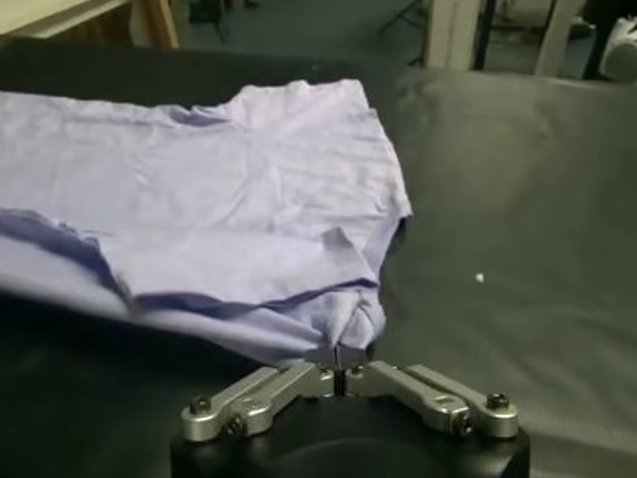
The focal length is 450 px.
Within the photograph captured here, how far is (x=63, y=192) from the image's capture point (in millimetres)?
383

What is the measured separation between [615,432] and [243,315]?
20.6 cm

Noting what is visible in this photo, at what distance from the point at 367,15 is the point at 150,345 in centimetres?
378.0

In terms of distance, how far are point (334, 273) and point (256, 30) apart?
3471mm

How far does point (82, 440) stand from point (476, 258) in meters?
0.275

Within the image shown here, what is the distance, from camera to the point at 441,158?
0.434 m

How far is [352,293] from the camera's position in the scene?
0.885 ft

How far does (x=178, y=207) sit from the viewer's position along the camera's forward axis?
1.177 ft

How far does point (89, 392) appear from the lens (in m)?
0.255

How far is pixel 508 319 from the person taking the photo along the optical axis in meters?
0.287

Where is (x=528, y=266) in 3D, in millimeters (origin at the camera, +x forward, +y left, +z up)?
(323, -149, -20)

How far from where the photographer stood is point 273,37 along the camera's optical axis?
3224 mm

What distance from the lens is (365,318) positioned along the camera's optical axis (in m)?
0.261

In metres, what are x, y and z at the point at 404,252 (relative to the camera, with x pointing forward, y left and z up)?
(0.337, -0.064, -0.010)

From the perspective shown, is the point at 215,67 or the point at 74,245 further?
the point at 215,67

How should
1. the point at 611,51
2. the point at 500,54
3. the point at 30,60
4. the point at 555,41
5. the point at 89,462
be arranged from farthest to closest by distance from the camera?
the point at 500,54 → the point at 611,51 → the point at 555,41 → the point at 30,60 → the point at 89,462

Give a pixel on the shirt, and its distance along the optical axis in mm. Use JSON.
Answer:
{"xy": [186, 193], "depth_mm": 374}

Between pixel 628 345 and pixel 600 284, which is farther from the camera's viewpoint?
pixel 600 284
